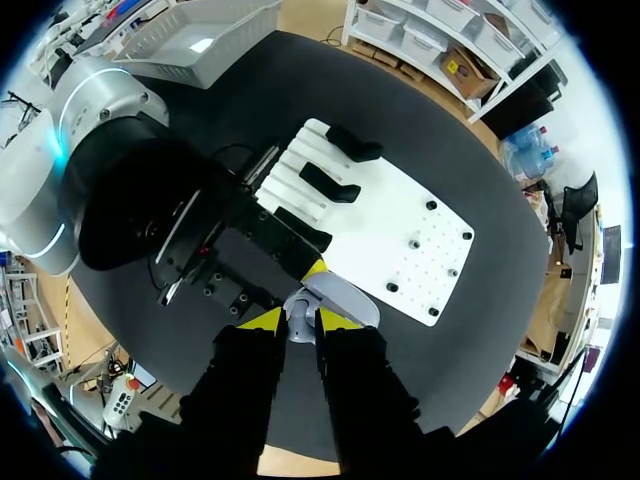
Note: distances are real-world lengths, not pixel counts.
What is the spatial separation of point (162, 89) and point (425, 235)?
0.51 metres

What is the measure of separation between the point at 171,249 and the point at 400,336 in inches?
10.98

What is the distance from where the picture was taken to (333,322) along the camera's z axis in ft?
0.30

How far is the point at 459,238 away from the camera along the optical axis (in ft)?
0.81

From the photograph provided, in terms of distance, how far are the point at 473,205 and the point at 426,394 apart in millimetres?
324

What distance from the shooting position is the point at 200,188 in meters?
0.11

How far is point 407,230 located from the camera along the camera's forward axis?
9.71 inches

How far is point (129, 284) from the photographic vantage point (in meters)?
0.23

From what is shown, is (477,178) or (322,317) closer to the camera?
(322,317)

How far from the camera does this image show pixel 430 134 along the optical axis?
0.27 m

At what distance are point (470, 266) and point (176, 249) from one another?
35.9 centimetres

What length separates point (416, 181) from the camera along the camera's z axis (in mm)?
259

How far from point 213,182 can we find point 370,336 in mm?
112

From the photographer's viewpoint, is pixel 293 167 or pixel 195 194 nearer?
pixel 195 194

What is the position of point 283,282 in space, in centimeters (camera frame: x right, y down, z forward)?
(-2.8, 5.9, 24.5)

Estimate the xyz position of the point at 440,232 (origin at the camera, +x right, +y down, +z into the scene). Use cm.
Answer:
(18.1, -0.1, 24.7)

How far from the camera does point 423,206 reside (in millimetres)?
249

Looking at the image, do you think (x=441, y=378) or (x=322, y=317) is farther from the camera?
(x=441, y=378)

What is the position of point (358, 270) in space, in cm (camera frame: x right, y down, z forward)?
(6.0, 4.4, 24.3)

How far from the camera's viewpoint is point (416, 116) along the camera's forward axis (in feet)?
0.88

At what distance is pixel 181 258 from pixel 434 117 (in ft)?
1.29
